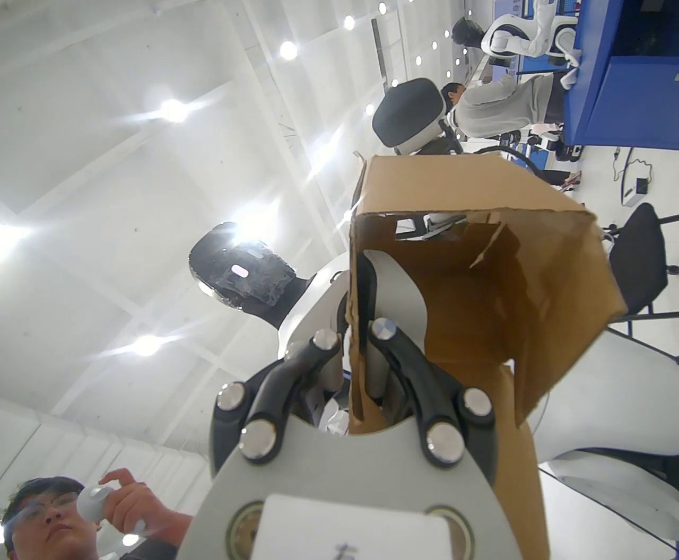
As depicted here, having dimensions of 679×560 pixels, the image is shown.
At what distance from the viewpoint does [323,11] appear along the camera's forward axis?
3.930 metres

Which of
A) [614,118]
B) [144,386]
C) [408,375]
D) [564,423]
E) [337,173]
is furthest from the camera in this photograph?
[337,173]

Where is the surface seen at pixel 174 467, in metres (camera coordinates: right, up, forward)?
(-2.832, -3.265, 3.815)

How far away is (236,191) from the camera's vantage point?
3801 mm

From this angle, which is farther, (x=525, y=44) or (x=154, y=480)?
(x=154, y=480)

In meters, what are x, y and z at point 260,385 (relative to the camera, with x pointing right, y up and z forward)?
(-0.026, -0.036, 0.076)

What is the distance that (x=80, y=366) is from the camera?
3.062 metres

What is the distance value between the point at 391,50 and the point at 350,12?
108.2 cm

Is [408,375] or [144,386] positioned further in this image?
[144,386]

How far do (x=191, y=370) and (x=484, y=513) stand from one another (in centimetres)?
485.4

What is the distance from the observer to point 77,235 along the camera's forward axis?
272.0cm

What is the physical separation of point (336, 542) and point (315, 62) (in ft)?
17.456

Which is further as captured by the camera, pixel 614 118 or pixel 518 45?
pixel 518 45

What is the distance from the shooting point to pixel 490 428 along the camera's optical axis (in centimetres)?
6.4

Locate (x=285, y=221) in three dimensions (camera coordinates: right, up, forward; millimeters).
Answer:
(-1054, 814, 4385)

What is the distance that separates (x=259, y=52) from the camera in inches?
140.66

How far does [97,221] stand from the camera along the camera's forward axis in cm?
280.7

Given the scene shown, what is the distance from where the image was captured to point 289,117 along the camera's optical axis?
4.064 meters

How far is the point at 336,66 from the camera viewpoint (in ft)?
14.065

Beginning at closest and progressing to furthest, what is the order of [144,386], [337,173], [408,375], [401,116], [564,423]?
[408,375] → [401,116] → [564,423] → [144,386] → [337,173]

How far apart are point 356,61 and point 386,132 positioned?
565.3 cm

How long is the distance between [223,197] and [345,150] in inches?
95.78

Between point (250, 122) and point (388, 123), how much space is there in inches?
167.70
